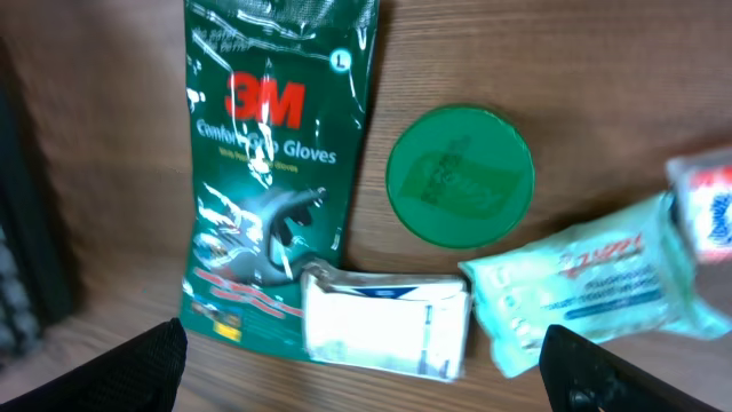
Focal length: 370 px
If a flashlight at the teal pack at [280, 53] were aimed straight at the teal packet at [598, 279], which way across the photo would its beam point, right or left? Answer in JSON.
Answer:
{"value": "right"}
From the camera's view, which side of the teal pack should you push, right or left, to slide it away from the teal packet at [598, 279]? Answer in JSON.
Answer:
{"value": "right"}
